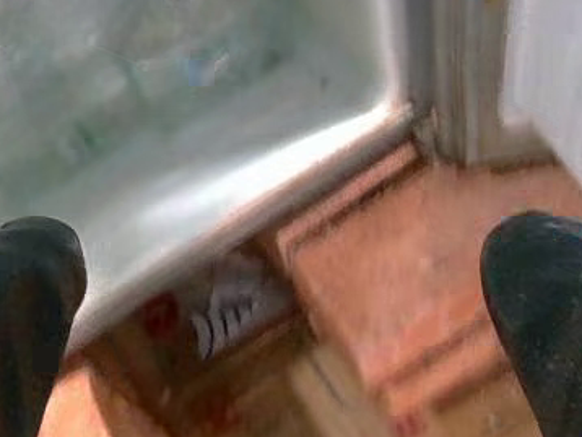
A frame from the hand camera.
Is the distance from the camera to the surface at (343, 205) greater than the distance to the surface at (163, 421)? Return JSON.
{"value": false}
Find the depth of the surface at (382, 52). In meters, please. Return JSON.
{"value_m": 0.406}
What distance separates the surface at (158, 142) from the camera? In meters, please. Return JSON.
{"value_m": 0.447}
Give me the direct distance from the surface at (376, 320) to the surface at (158, 142). In meters, please. Return JSON.
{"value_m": 0.186}
what is distance of the surface at (376, 320) to the camera
In meters, please. Return JSON.
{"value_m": 0.412}
